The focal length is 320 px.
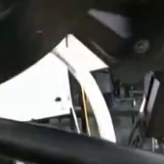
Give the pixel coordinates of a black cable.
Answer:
[53,162]

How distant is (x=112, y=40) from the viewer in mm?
130

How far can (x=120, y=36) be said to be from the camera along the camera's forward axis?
0.129 metres

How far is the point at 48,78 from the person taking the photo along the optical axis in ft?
9.665

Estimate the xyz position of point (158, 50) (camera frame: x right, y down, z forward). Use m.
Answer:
(0.030, -0.012, 0.125)

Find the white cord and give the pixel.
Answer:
[93, 99]

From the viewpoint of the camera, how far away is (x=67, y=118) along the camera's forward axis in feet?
10.278

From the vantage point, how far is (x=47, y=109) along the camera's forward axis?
9.702ft

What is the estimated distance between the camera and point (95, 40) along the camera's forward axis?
13.2 centimetres

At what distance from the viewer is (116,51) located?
0.132m

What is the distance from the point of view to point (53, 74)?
2.973m
